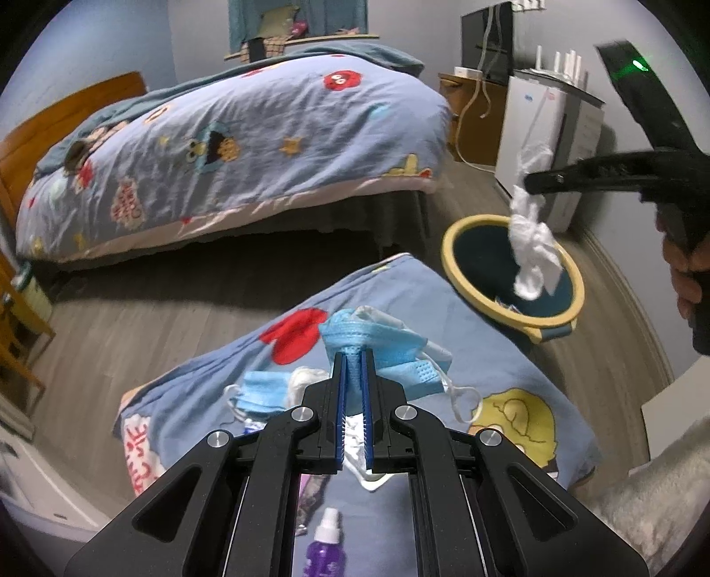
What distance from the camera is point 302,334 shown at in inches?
13.29

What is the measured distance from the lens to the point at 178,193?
1.736 feet

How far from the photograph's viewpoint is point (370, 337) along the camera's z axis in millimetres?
127

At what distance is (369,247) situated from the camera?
2.678ft

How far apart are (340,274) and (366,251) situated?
0.382 ft

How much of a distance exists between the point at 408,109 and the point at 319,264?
493 millimetres

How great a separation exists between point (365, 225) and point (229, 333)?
1.390 ft

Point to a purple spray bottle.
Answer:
(326,548)

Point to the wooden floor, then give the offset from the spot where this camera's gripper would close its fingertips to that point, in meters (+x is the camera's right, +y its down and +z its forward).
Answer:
(178,302), offset (-0.530, -0.007, 0.566)

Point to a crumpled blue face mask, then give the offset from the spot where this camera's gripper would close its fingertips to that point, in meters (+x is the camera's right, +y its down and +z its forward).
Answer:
[391,351], offset (0.018, -0.006, 0.002)

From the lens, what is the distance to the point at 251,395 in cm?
27.0

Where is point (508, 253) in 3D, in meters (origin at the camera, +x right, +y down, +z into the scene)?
(0.313, -0.082, 0.490)

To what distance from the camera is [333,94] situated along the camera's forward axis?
418 millimetres

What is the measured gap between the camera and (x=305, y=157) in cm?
46.6

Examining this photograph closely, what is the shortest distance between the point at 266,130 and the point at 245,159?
0.08 meters

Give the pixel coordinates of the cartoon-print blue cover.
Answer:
(444,311)

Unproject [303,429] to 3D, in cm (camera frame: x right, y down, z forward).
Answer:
(-1.4, 3.8, 6.8)

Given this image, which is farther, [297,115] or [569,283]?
[297,115]

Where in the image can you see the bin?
[462, 262]

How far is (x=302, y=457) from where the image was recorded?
2.40 inches

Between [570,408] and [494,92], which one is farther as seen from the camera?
[494,92]

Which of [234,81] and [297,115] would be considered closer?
[297,115]
